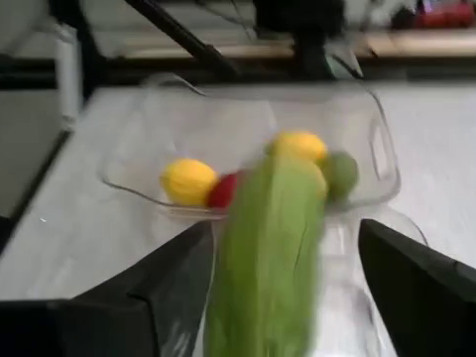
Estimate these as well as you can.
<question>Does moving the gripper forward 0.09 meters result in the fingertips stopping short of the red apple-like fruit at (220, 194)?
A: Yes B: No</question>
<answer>A: Yes</answer>
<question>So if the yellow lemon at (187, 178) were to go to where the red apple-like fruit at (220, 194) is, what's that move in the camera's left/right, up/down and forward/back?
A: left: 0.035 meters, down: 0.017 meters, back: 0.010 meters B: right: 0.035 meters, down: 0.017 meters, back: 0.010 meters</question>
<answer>B: right: 0.035 meters, down: 0.017 meters, back: 0.010 meters</answer>
